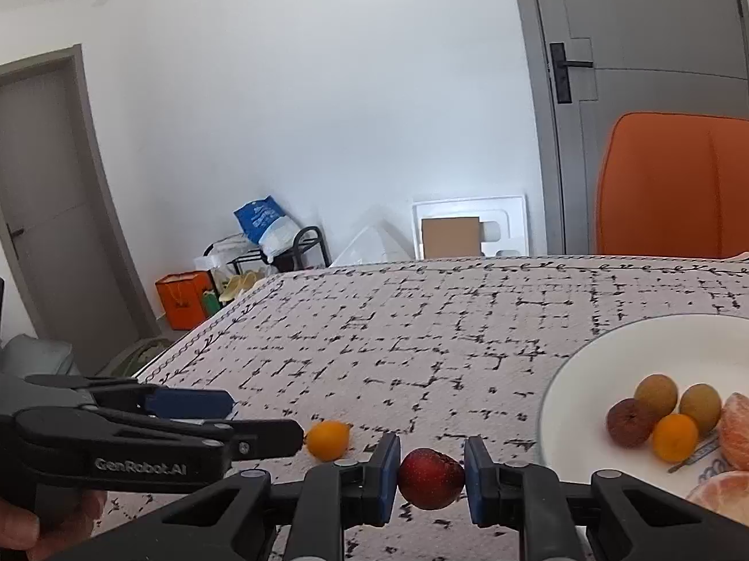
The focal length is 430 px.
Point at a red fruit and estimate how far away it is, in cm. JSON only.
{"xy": [430, 478], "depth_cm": 11.7}
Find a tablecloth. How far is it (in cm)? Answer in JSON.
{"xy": [423, 329], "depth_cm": 35.1}
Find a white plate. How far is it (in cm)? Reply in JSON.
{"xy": [596, 365], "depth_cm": 22.7}
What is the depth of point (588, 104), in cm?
130.1
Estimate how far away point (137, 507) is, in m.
0.216
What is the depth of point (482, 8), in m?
1.213
